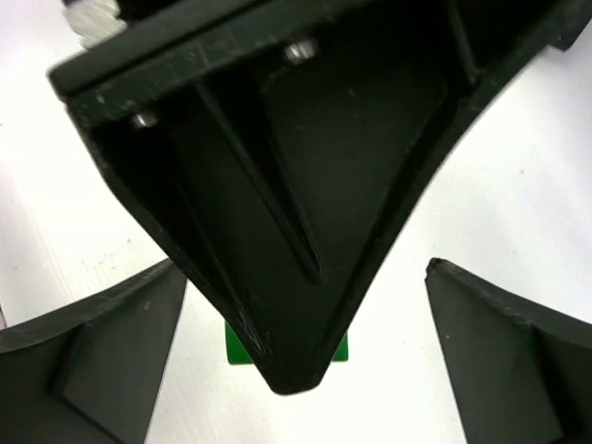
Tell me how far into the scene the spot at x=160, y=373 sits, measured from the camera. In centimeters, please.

It's 13.1 centimeters away.

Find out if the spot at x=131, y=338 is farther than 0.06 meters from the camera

Yes

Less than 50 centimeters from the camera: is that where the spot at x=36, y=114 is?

Yes

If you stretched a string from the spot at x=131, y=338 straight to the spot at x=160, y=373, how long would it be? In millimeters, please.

Around 28 millimeters, point to point.

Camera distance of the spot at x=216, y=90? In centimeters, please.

6.4 centimeters from the camera.

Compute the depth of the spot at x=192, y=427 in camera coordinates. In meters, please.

The depth is 0.324 meters.

